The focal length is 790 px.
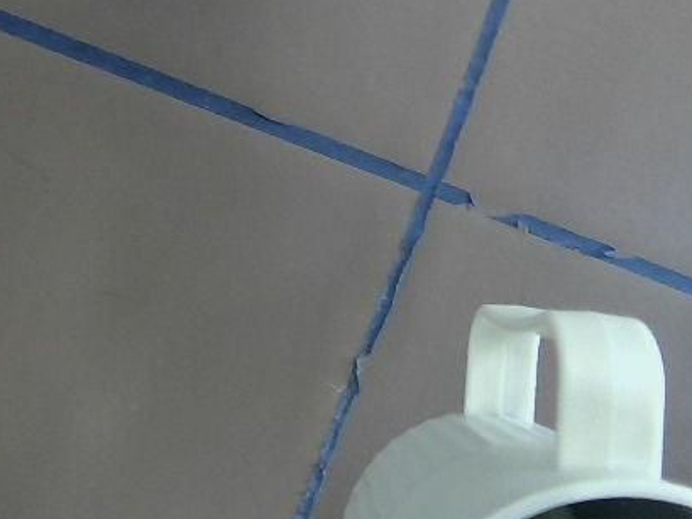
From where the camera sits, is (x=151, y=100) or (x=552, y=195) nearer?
(x=151, y=100)

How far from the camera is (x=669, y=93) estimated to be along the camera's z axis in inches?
18.68

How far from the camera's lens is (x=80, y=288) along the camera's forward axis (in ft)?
1.328

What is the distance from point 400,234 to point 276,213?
7.1 centimetres

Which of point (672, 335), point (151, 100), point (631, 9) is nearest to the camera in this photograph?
point (151, 100)

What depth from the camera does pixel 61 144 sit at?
1.289 feet

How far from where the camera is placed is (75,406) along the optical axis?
412 millimetres

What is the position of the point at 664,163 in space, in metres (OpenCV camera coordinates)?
(0.190, -0.058, 0.480)

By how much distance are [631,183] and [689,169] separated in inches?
1.55

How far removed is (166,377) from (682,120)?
13.27 inches

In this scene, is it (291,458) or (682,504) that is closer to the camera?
(682,504)

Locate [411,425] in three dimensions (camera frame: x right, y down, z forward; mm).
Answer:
(38, 96, 463)

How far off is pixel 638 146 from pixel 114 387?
332mm

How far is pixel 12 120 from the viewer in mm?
386

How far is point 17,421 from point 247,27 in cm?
23.9

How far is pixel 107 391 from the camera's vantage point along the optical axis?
415 mm

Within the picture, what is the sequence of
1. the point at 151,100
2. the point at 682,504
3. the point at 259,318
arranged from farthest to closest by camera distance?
1. the point at 259,318
2. the point at 151,100
3. the point at 682,504

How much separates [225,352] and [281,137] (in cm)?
12.1

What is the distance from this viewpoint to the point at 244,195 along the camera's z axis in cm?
42.0

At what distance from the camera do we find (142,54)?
1.302 ft

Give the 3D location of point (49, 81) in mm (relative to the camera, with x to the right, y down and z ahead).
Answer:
(-149, -89, 387)

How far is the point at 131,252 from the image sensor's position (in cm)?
40.9
